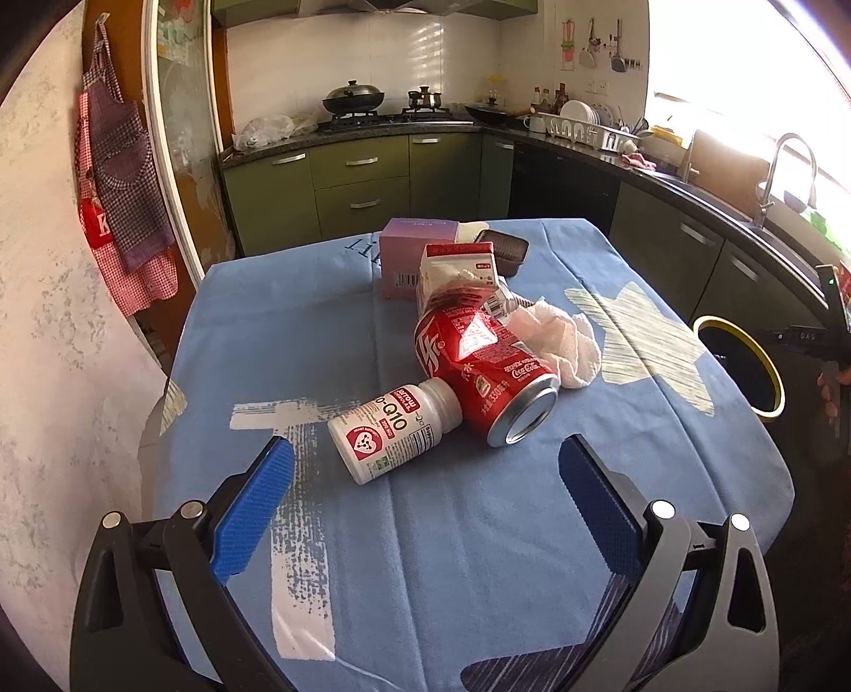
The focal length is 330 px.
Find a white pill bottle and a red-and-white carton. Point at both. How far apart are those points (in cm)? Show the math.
White pill bottle: pixel (393, 431), depth ≈ 19.2 cm
Red-and-white carton: pixel (460, 274), depth ≈ 21.8 cm
Difference across the image ≈ 11.0 cm
Depth difference = 21.8 - 19.2 = 2.6 cm
Distance = √(difference across the image² + depth difference²) = √(11.0² + 2.6²) = 11.3 cm
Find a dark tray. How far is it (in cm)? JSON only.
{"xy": [506, 250], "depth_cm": 39.1}
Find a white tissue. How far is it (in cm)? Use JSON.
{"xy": [564, 340], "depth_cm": 26.5}
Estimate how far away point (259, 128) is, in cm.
120.8
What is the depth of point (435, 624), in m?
0.140
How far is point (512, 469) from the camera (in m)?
0.214
